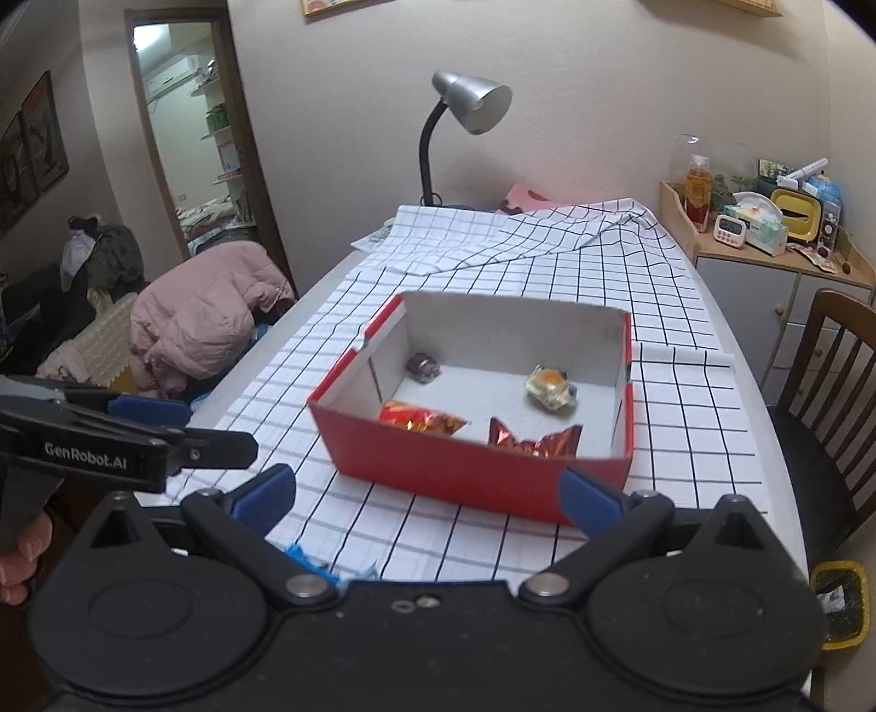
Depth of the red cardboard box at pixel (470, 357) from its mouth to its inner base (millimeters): 103
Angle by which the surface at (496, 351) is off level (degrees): 86
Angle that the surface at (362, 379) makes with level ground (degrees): 89
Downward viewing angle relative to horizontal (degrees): 36
